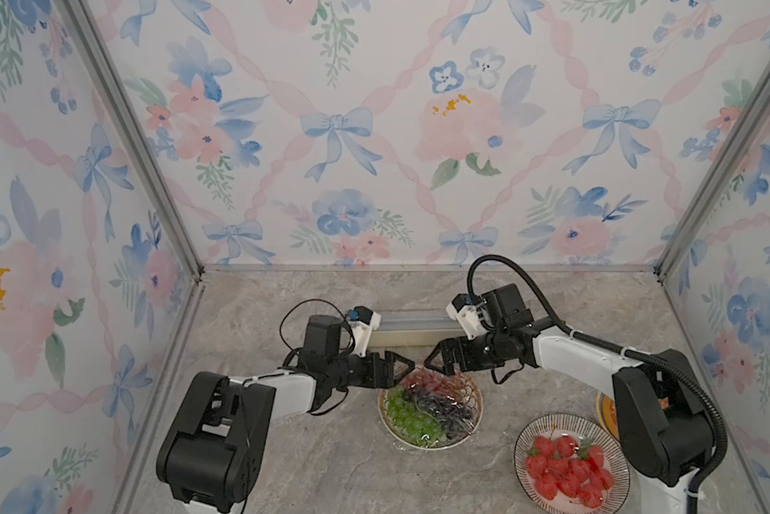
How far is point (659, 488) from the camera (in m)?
0.57
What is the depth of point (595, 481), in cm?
85.8
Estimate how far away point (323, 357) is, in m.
0.80
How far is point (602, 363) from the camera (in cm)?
61.7
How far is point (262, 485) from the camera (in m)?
0.89
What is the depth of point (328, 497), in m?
0.88
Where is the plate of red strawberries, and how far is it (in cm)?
(572, 468), 87.1 cm
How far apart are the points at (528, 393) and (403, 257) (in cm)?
46.5
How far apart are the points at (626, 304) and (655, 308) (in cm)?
6.6
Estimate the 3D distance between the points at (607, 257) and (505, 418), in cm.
55.0
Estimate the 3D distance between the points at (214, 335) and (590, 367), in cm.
81.4
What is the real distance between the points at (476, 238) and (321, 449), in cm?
62.0
